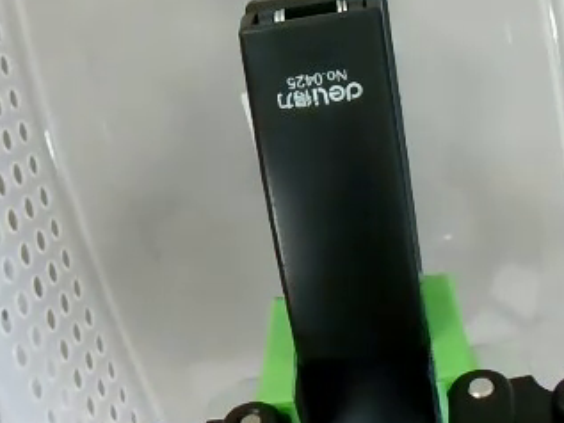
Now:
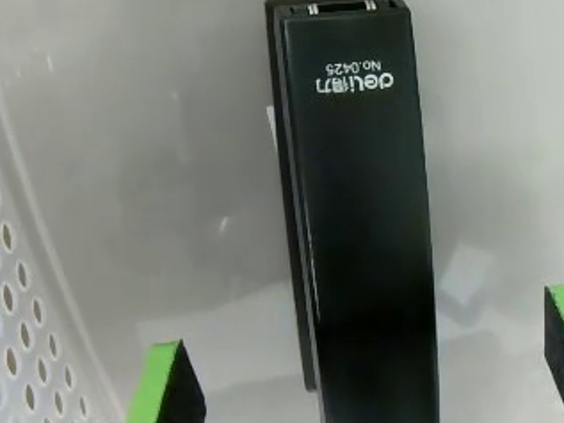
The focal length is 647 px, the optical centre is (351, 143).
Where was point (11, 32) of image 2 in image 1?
[58, 76]
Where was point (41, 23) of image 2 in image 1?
[80, 69]
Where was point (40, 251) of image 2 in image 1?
[80, 243]
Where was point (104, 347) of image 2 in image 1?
[130, 323]
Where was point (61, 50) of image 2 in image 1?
[95, 88]
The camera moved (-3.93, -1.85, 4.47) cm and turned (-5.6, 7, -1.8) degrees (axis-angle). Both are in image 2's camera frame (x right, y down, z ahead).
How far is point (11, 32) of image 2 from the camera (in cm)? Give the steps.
Same point in image 1: (58, 76)
Lens distortion: too large to triangulate
Depth ≈ 15.0 cm
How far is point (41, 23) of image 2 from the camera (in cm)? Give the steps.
Same point in image 1: (80, 69)
Lens distortion: too large to triangulate
Depth ≈ 15.1 cm
